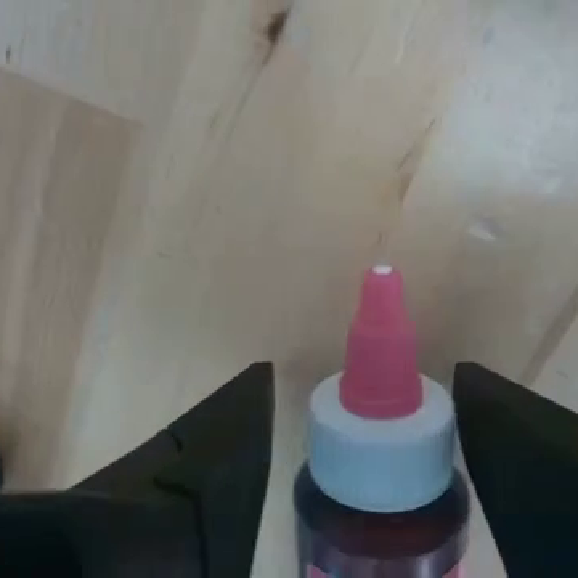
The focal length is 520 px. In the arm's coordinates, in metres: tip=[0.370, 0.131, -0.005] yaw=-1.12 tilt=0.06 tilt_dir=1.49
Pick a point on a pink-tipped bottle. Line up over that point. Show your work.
Pink-tipped bottle: pixel (382, 498)
Going straight down, the gripper lands at: (365, 380)
Offset right in the picture ≈ 0.003 m
Offset up in the picture ≈ -0.008 m
Picture right, in the arm's axes = (cos(yaw), sin(yaw)) = (cos(-1.12), sin(-1.12)) = (0.436, -0.900)
Picture up, in the arm's axes = (-sin(yaw), cos(yaw)) = (0.900, 0.436)
Move = offset right * picture right + offset up * picture up = 0.003 * (0.436, -0.900) + (-0.008) * (0.900, 0.436) = (-0.006, -0.006) m
Goal = tip + move = (0.370, 0.131) + (-0.006, -0.006) = (0.364, 0.125) m
Distance to move = sqrt((-0.006)^2 + (-0.006)^2) = 0.008 m
Lined up already (within 0.02 m)? 0.008 < 0.02, so yes
